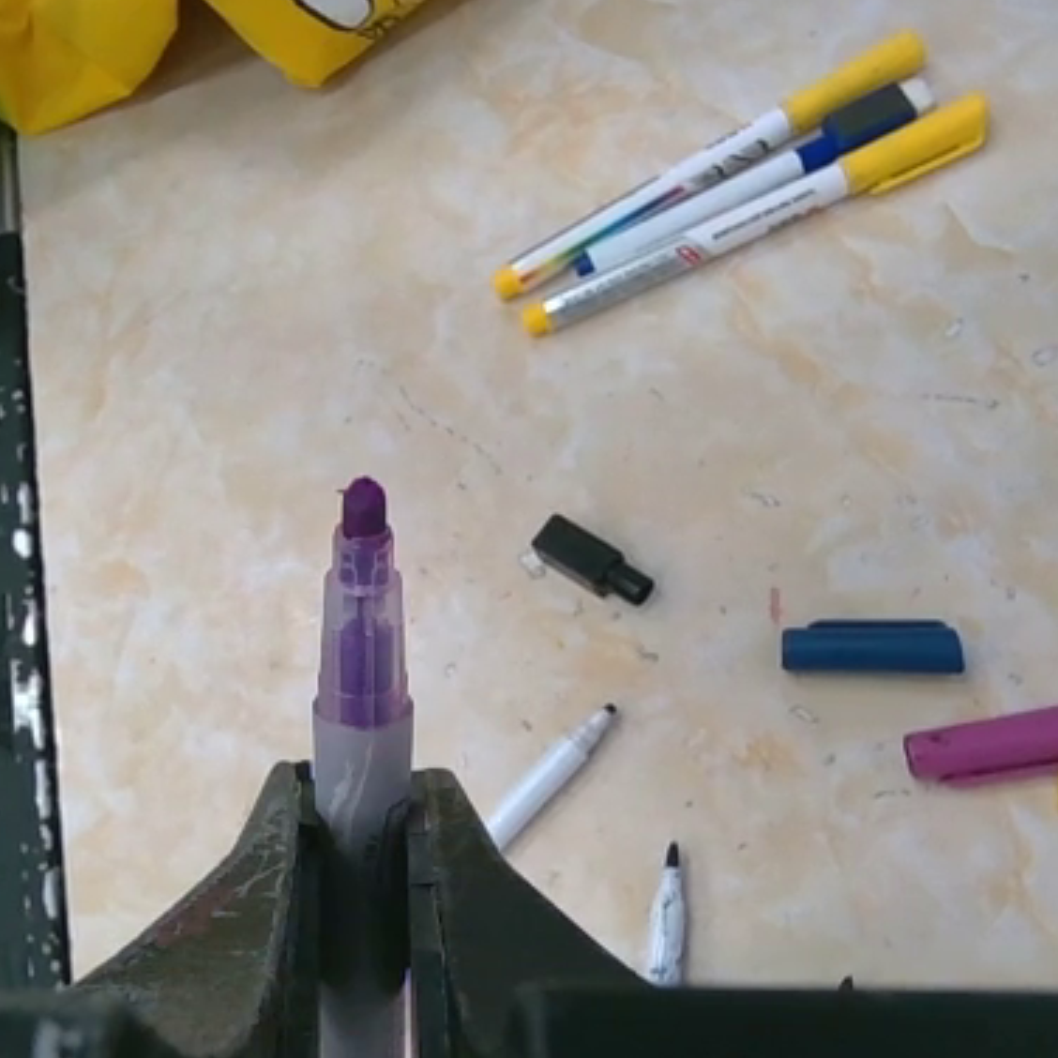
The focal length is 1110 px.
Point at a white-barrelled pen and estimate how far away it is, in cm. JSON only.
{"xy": [569, 755], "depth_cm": 28.9}
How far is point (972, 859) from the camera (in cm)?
25.5
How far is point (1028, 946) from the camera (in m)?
0.24
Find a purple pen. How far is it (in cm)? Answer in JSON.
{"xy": [364, 699], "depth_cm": 11.7}
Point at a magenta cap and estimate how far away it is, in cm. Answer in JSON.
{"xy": [1039, 741], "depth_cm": 24.9}
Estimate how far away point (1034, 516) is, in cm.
27.5
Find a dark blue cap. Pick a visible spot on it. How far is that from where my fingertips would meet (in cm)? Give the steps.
Where the fingertips would meet: at (383, 789), depth ≈ 14.9 cm
Dark blue cap: at (825, 645), depth ≈ 27.3 cm
Ahead = object depth − fingertip depth = 27.3 − 14.9 = 12.4 cm
Right of the fingertips ≈ 10.7 cm
Down from the fingertips ≈ -1.9 cm
Total distance = √(ahead² + right² + down²) = √(12.4² + 10.7² + (-1.9)²) = 16.5 cm
